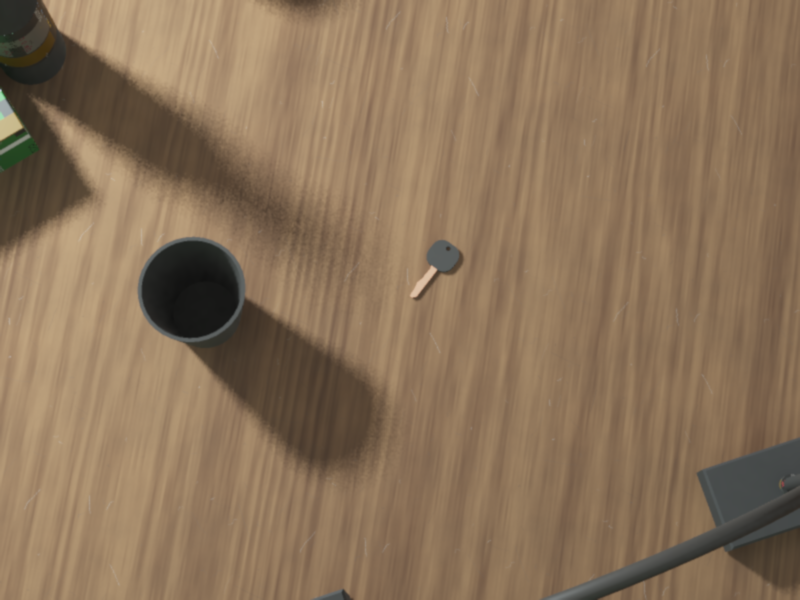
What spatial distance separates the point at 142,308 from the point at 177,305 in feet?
0.31

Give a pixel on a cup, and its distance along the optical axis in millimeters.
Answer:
(193, 291), 1355 millimeters

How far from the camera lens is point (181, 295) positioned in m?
1.35

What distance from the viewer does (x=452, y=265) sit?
1360mm

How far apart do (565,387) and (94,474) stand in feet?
1.32

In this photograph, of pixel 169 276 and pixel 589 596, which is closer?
pixel 589 596

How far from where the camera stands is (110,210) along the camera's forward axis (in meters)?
1.37

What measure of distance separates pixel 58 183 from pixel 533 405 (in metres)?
0.45

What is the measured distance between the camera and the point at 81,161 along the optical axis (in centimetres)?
138.4

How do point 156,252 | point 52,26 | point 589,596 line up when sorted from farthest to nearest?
point 52,26 > point 156,252 > point 589,596

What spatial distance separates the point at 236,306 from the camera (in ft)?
4.43

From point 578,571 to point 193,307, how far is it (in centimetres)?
39.2

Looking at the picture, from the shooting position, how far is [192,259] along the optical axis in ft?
4.29

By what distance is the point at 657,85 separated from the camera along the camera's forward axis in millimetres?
1399

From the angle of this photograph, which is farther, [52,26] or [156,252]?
[52,26]

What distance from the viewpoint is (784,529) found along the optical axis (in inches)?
50.60

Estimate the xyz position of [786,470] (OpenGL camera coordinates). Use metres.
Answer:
(0.315, -0.139, -1.295)

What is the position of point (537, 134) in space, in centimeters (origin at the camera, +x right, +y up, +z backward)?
(12.0, 14.5, -138.9)
